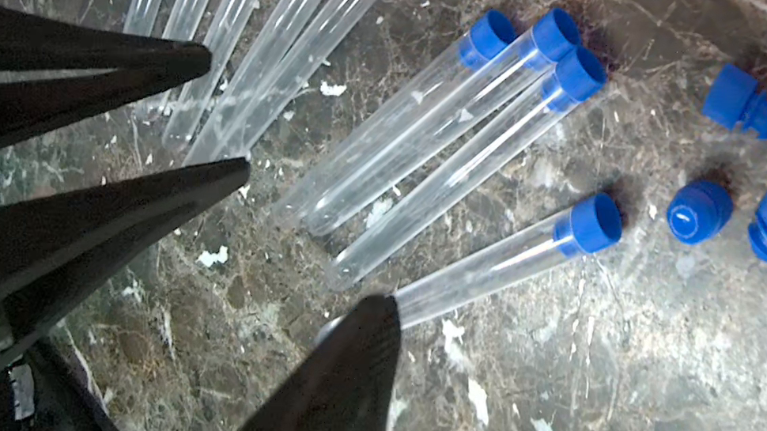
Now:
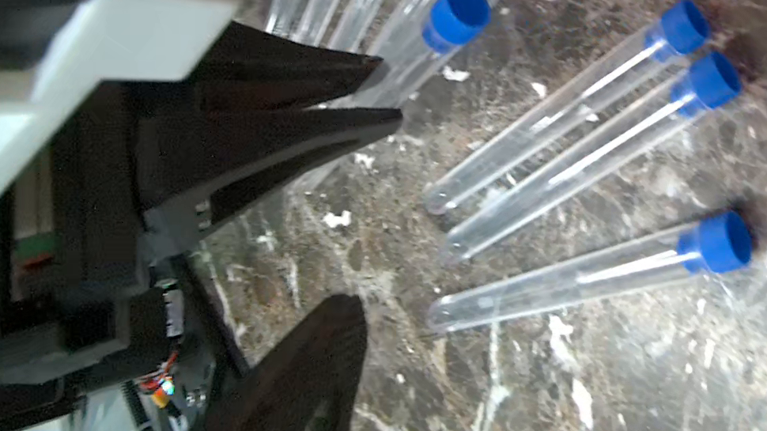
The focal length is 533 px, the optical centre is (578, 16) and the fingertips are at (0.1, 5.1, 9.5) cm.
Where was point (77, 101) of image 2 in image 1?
out of view
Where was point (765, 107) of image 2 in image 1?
[626, 93]
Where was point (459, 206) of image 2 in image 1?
[343, 225]
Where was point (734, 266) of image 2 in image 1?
[606, 243]
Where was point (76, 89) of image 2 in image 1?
out of view
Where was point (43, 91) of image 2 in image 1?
out of view
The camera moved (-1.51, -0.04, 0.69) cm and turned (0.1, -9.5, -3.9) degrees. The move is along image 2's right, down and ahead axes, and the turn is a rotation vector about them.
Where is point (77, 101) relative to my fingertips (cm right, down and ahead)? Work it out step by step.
In image 1: out of view, so can't triangulate
Depth ~ 9.2 cm
Right of the camera = (x - centre x) * depth / focal length = (77 - 578) * 9.2 / 533 = -8.6 cm
Down from the camera = (y - centre y) * depth / focal length = (101 - 16) * 9.2 / 533 = 1.5 cm
From the fingertips = (right, down, depth) - fingertips = (-8.6, 1.5, 9.2) - (0.1, 5.1, 9.5) = (-8.7, -3.6, -0.3) cm
Is that point where the fingertips would close? no
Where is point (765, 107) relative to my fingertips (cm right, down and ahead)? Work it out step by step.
In image 1: (626, 93)
Lens distortion: small
Corrected for the turn = (626, 93) rotated by (-0.1, 9.5, 3.9) degrees = (712, 102)
Disparity in x = 712 - 765 = -53 px
Pixels from centre = 712 - 578 = 134 px
Depth = (focal length * move right - pixels from centre * move ahead) / disparity = (533 * (-1.51) - 134 * 0.69) / (-53) = (-804.83 - 92.46) / (-53) = -897.29 / (-53) = 16.9 cm
Right of the camera ~ 5.9 cm
Down from the camera ~ 2.7 cm
From the fingertips = (right, down, depth) - fingertips = (5.9, 2.7, 16.9) - (0.1, 5.1, 9.5) = (5.8, -2.4, 7.4) cm
Is that point where the fingertips would close? no
